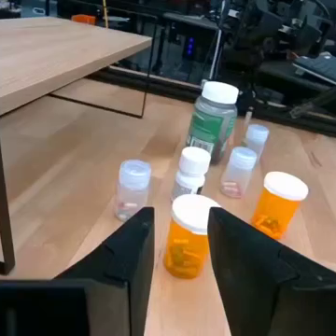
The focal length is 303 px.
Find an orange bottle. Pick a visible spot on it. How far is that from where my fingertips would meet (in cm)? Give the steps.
Where the fingertips would meet: at (182, 223), depth ≈ 11.0 cm
Orange bottle: at (188, 237), depth ≈ 24.8 cm
Ahead = object depth - fingertip depth = 24.8 - 11.0 = 13.8 cm
Right of the fingertips ≈ 1.8 cm
Down from the fingertips ≈ 3.5 cm
Total distance = sqrt(ahead^2 + right^2 + down^2) = sqrt(13.8^2 + 1.8^2 + 3.5^2) = 14.4 cm
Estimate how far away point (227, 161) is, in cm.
50.8
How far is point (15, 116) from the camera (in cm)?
51.4
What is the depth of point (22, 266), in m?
0.254
